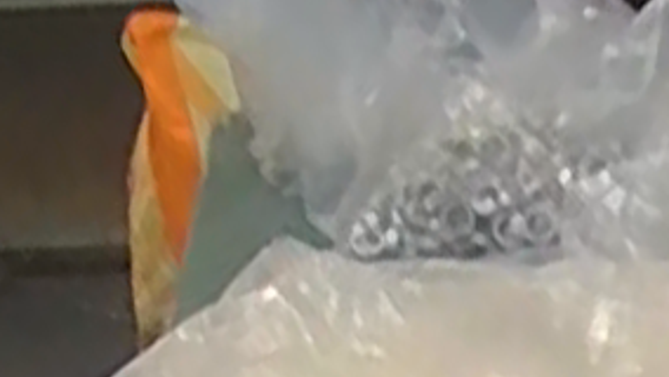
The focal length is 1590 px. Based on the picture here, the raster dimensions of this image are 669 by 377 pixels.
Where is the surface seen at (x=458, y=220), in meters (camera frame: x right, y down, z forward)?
(0.088, 0.023, 1.148)

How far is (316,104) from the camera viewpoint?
1.306 meters

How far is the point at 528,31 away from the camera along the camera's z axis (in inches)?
49.95

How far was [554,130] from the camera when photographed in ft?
3.772

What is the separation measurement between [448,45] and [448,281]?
364 millimetres

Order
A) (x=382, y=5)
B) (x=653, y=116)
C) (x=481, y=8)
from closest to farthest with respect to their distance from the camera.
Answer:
(x=653, y=116) < (x=481, y=8) < (x=382, y=5)

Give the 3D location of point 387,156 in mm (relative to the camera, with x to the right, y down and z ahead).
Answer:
(41, -24, 1238)

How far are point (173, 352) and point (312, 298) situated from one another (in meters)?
0.100

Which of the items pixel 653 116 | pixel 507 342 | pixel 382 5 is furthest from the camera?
pixel 382 5

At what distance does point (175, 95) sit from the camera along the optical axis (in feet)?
5.152

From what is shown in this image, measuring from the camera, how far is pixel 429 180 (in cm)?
116.0

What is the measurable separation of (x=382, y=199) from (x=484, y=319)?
20.8 centimetres

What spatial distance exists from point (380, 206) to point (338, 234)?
43 mm

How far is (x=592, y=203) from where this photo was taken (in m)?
1.024

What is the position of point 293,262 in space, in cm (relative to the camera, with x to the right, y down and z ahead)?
(-2.7, 4.9, 104.2)

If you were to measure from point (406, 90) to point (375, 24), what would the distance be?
96 mm

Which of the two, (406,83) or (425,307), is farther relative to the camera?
(406,83)

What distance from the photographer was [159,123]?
1.604 meters

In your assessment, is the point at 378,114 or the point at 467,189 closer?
the point at 467,189

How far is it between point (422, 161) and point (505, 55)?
14.7 centimetres

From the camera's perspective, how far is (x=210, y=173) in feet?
4.528

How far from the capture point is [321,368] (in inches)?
37.90

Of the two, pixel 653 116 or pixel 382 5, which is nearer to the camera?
pixel 653 116
